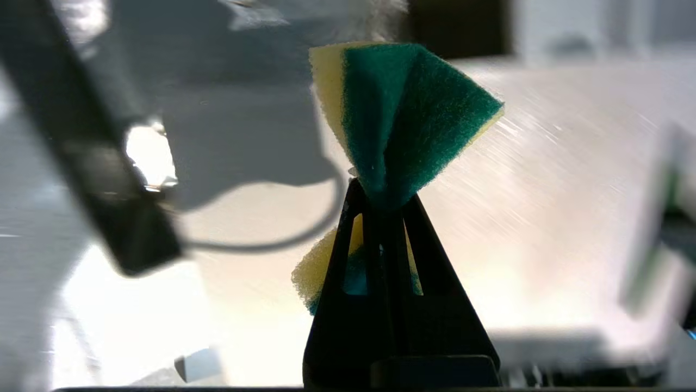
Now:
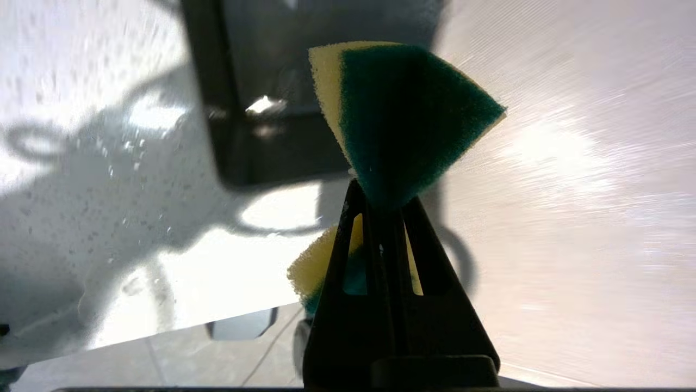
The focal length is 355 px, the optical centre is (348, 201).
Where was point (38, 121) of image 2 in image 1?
out of view
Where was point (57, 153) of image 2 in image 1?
out of view
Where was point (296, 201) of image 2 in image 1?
[184, 269]
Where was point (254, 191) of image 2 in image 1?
[149, 271]
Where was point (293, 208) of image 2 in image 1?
[184, 274]
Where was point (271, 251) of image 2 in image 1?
[175, 309]
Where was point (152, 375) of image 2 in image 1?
out of view
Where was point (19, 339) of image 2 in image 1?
out of view
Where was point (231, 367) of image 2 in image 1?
out of view
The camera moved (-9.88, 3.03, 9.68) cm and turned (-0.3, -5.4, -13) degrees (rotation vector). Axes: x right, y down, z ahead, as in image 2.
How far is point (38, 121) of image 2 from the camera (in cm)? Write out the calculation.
In image 1: out of view, so can't triangulate
Depth by eye ≈ 20.1 cm
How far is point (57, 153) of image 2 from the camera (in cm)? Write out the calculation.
In image 1: out of view, so can't triangulate
Depth by eye ≈ 20.8 cm
